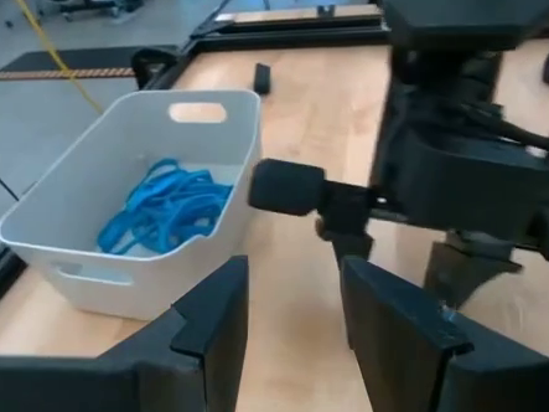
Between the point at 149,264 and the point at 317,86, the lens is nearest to the point at 149,264.
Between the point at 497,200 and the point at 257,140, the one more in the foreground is the point at 497,200.
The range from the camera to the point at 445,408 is 6.1 cm.
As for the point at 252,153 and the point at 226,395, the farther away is the point at 252,153.
